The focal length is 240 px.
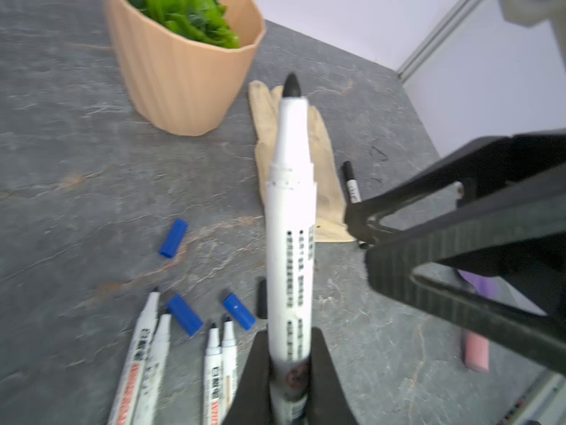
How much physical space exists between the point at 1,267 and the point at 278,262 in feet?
0.772

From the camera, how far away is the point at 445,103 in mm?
612

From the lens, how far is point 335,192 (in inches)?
14.01

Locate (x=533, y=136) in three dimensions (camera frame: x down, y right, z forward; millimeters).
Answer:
(-30, 105, 100)

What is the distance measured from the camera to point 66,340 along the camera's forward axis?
0.176 meters

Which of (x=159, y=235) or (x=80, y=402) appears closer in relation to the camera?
(x=80, y=402)

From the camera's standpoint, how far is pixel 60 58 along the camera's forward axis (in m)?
0.257

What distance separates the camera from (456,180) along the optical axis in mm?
116

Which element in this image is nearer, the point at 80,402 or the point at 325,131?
the point at 80,402

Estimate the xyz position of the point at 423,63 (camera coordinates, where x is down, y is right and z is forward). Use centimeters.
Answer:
(-39.0, 39.2, 66.3)

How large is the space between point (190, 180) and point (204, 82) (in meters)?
0.099

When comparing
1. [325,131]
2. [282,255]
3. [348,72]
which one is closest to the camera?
[282,255]

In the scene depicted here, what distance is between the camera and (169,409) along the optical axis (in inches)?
7.33

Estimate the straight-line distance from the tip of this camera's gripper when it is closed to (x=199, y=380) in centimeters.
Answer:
15.0

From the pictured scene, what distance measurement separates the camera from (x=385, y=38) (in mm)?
597

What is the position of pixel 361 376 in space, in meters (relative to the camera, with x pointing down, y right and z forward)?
(0.168, 0.087, 0.265)

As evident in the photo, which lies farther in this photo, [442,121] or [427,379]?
[442,121]

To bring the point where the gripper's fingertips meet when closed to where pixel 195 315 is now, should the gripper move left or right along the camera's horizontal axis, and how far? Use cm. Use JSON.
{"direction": "left", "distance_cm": 7.6}

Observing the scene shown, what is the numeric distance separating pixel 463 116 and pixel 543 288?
634 millimetres

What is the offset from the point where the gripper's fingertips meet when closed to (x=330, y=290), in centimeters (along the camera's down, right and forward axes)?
(3.9, 5.8, 19.6)

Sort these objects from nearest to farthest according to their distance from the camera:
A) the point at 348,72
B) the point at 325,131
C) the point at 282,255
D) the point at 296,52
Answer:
the point at 282,255 < the point at 325,131 < the point at 296,52 < the point at 348,72

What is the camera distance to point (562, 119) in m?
0.437

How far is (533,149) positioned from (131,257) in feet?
0.899

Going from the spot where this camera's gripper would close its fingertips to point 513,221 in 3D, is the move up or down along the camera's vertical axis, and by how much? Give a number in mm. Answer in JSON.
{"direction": "up", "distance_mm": 47}

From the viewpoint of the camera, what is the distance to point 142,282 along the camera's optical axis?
210 mm

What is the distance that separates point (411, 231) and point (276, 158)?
5.3cm

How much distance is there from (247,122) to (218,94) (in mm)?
108
